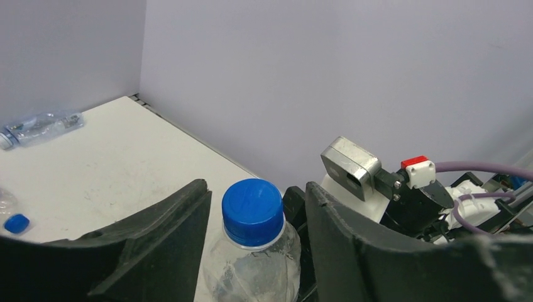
Input: If the bottle at <34, 130> were pulled directly toward the blue cap at <252, 204>, would it move to the left or right in the image? Format: JSON
Output: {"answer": "right"}
Input: If rows were numbered upward starting from the bottom edge, which of the bottle at <34, 130> or the blue cap at <252, 204> would be in a lower-numbered row? Format: JSON
Output: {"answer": "the blue cap"}
Input: Tap the bottle at <34, 130> on its side farthest from the blue cap at <252, 204>. Does it scoot right or left as the camera sees it? Format: JSON
Output: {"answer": "right"}
